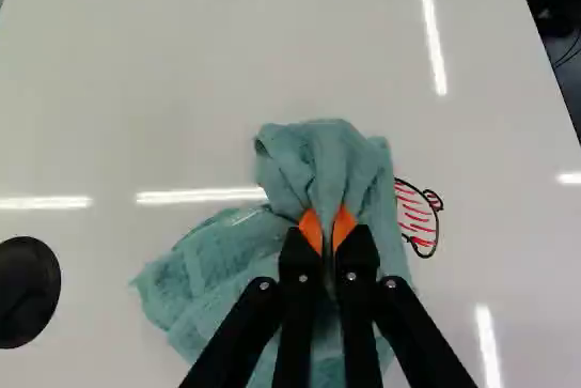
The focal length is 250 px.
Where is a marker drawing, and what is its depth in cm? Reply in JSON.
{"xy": [418, 217], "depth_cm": 21.1}
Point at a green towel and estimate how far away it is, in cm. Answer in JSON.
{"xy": [318, 165], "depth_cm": 19.3}
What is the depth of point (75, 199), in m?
0.216
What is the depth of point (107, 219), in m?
0.211
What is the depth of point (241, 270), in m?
0.185
